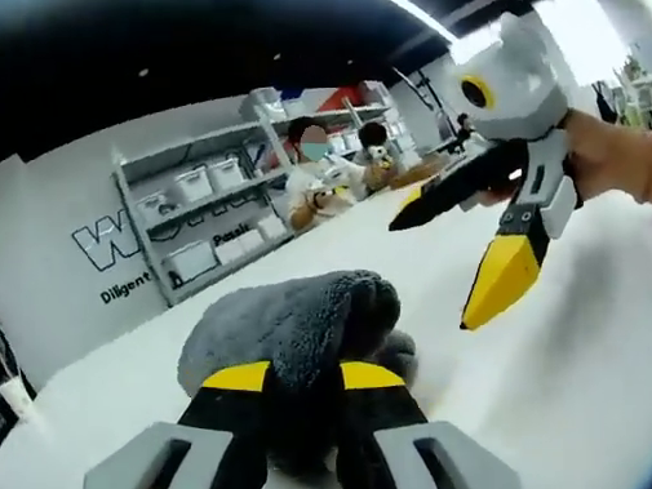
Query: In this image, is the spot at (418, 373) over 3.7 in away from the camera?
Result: Yes
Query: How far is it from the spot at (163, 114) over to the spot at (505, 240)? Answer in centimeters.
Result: Around 334 cm, point to point.
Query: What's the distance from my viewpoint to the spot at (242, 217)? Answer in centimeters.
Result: It's about 289 cm away.
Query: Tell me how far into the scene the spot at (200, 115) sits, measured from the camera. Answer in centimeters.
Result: 275 cm or so.
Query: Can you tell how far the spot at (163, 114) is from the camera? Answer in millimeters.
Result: 2431 mm, roughly.
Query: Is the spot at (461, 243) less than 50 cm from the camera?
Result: Yes
